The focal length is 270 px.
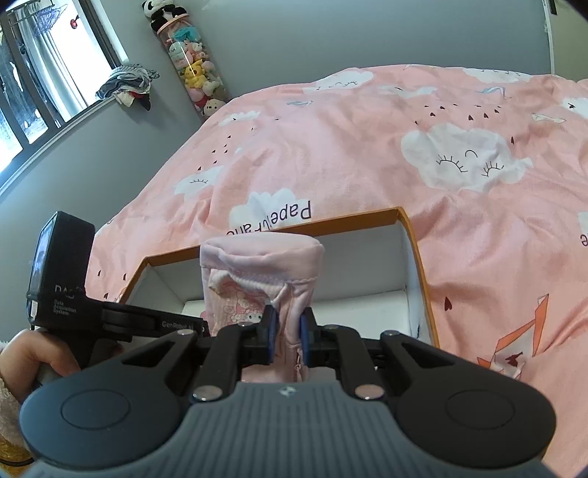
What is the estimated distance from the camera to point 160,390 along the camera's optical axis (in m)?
0.054

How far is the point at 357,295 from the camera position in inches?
11.13

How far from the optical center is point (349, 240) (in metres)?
0.235

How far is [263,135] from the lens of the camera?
0.460 meters

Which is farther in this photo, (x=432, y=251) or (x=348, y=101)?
(x=348, y=101)

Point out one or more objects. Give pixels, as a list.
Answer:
- pink fabric pouch [257, 268]

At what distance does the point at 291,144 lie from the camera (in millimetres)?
404

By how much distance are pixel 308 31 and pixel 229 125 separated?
44.76 inches

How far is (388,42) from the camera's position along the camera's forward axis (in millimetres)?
1247

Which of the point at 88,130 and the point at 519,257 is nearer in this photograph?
the point at 519,257

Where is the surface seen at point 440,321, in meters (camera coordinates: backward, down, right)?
(-0.232, 0.071, 0.147)

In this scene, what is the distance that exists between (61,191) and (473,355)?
5.197ft

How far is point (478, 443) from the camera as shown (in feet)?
0.110

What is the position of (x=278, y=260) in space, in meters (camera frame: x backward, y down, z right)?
(-0.121, 0.006, -0.004)

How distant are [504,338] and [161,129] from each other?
1.926 meters

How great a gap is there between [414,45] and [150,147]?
175.6 cm

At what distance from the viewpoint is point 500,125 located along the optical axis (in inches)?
13.14

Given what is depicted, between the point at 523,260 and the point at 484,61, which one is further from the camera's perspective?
the point at 484,61
